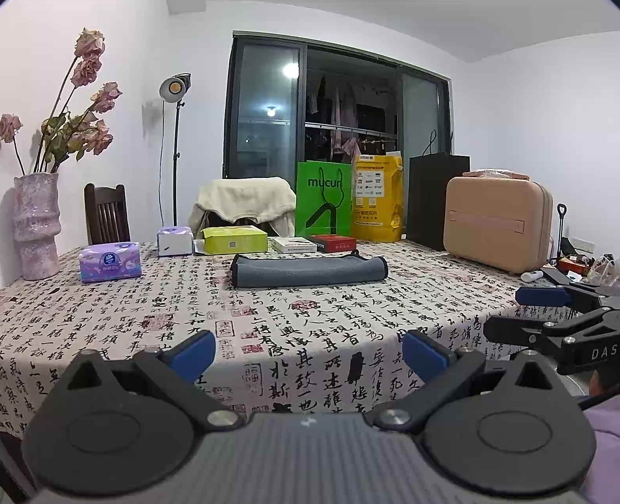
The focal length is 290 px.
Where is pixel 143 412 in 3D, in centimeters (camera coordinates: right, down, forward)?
(-3.9, 3.7, 5.2)

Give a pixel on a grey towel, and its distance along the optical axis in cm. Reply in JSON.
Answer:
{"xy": [309, 271], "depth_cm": 52.2}

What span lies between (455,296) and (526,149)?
9.891 ft

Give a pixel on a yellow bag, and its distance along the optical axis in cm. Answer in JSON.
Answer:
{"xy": [377, 198], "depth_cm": 99.9}

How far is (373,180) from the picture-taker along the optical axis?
989 mm

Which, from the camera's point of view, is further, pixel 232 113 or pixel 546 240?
pixel 232 113

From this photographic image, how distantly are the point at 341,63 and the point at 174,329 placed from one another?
3.108 m

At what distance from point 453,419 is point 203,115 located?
2.426m

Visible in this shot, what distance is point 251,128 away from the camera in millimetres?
2302

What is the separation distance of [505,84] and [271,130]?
8.919 ft

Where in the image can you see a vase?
[36,226]

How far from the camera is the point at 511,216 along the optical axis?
0.587m

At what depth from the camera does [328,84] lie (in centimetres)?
340.8

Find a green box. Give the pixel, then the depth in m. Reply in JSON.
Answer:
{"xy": [235, 239], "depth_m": 0.766}

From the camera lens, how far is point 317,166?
0.932m

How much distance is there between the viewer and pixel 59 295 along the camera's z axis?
388 millimetres

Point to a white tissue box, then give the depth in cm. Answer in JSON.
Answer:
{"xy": [174, 242], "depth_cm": 71.6}

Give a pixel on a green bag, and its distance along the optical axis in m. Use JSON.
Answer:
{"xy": [322, 204], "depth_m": 0.964}

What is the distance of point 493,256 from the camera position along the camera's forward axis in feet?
2.131

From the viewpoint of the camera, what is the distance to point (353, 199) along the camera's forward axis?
1.030 metres

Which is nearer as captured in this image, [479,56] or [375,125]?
[479,56]

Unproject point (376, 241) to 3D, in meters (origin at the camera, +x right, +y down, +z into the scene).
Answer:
(0.232, -0.037, 1.018)

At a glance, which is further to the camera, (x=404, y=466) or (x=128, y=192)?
(x=128, y=192)
